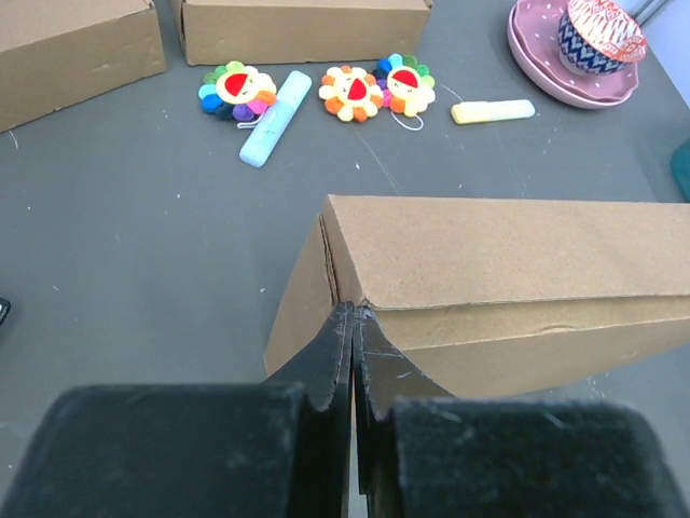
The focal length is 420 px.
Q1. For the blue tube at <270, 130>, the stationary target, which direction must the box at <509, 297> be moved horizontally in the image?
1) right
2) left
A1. 2) left

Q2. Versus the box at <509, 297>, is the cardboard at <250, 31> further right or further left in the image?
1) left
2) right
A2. 1) left

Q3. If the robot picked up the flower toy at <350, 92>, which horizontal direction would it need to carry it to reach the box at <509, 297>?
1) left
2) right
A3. 2) right

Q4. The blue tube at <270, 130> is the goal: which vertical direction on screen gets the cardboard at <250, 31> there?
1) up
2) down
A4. 2) down

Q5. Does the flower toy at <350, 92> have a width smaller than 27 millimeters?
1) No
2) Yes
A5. 1) No

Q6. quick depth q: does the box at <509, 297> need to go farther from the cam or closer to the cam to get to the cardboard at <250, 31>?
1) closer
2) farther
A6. 2) farther

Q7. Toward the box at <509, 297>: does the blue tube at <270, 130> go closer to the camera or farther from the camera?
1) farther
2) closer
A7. 2) closer

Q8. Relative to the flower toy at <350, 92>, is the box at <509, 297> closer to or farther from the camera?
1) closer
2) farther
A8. 1) closer

